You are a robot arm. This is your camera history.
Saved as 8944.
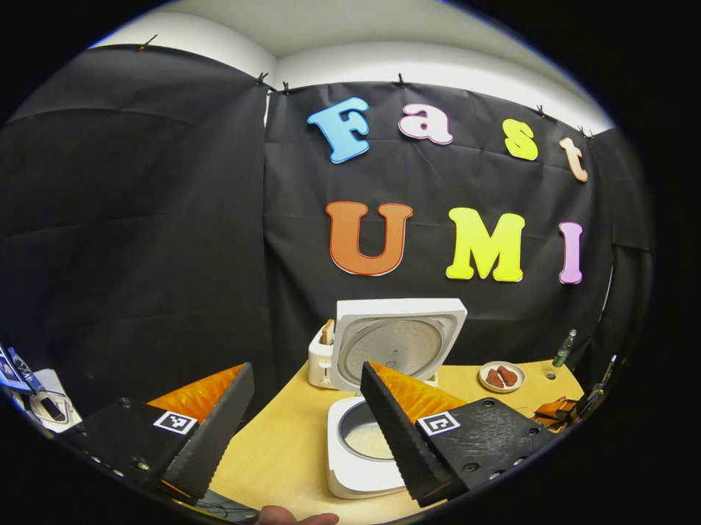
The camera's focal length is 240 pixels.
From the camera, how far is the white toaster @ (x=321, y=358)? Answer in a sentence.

The depth is 0.566m.

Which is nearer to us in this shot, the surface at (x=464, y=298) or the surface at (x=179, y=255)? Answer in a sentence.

The surface at (x=179, y=255) is nearer.

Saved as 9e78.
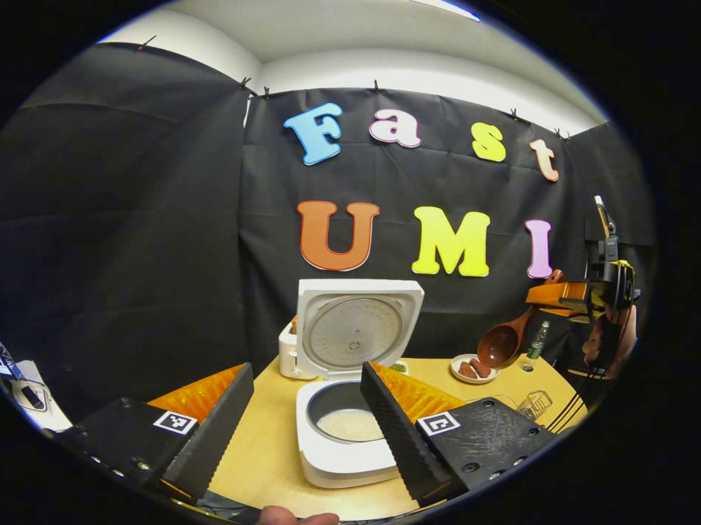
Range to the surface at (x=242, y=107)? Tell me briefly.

0.756m.

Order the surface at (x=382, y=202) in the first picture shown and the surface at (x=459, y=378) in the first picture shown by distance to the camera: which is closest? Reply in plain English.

Going with the surface at (x=459, y=378) in the first picture shown.

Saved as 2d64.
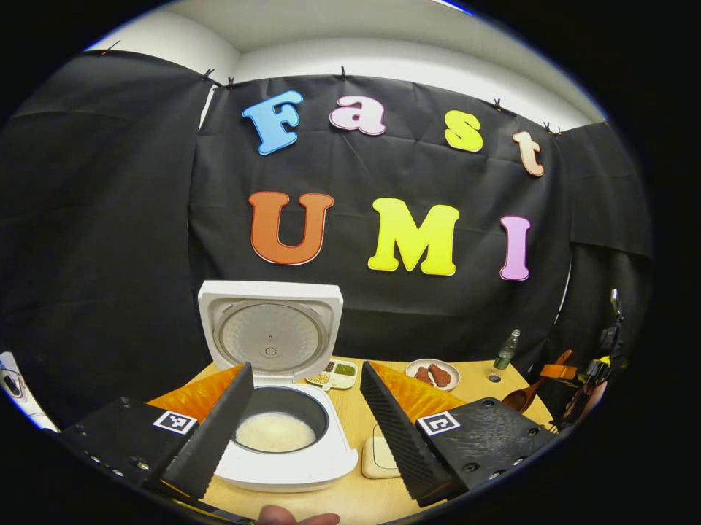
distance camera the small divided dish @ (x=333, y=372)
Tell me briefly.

Around 0.616m.

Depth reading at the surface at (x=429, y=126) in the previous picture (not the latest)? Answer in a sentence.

The surface at (x=429, y=126) in the previous picture (not the latest) sits about 0.810m away.

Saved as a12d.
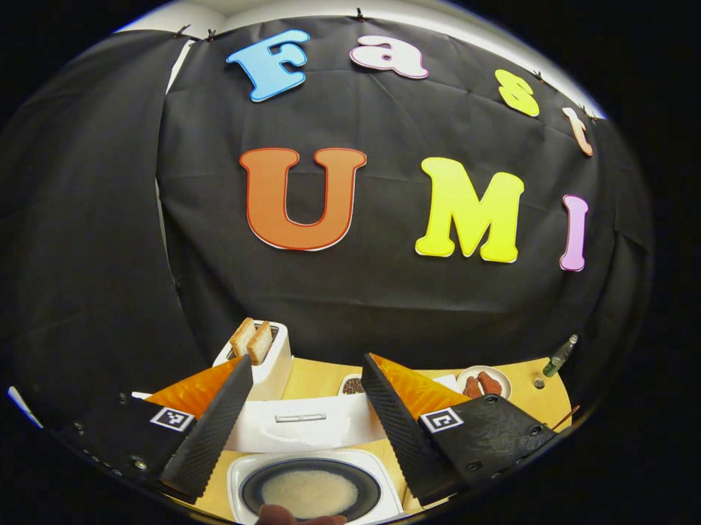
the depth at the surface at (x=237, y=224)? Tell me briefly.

Roughly 0.560m.

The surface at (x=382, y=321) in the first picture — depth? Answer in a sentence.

I'd say 0.337m.

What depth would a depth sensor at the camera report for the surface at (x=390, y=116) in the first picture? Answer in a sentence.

That's 0.763m.

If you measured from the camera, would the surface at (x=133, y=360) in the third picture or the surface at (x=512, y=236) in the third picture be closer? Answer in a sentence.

That would be the surface at (x=133, y=360) in the third picture.

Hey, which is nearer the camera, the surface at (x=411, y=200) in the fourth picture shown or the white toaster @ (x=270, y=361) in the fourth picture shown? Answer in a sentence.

The closer one is the white toaster @ (x=270, y=361) in the fourth picture shown.

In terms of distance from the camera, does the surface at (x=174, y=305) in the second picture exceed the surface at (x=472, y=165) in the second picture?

Nope

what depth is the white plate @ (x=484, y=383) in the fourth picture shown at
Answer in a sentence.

I'd estimate 0.478m.

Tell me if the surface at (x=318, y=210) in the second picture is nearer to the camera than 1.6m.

Yep

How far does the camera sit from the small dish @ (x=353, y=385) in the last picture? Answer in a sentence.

I'd estimate 0.484m.

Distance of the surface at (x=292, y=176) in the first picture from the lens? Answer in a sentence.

It's 0.843m away.

